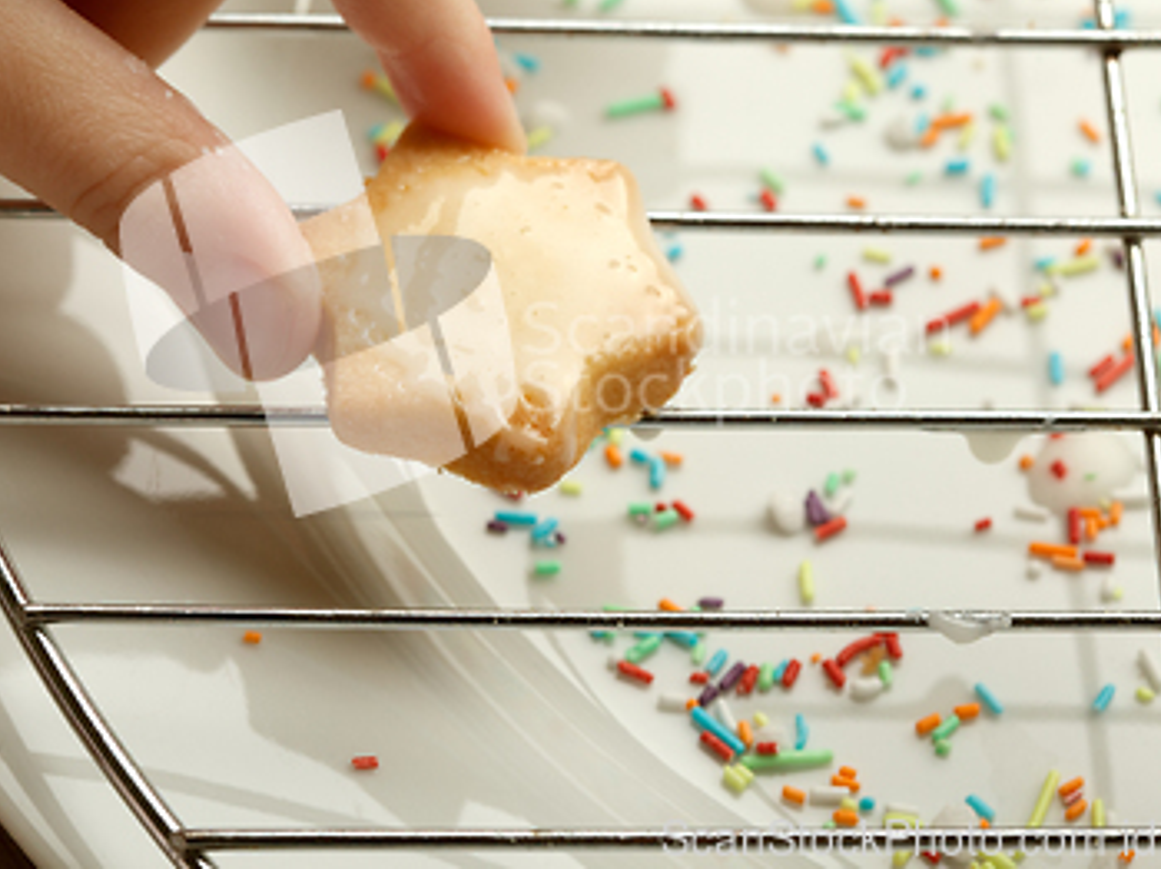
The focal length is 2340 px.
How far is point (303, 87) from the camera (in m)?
0.31
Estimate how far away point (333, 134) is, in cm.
30.4
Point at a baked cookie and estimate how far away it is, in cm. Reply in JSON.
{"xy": [495, 310], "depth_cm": 25.0}
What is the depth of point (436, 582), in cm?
27.8
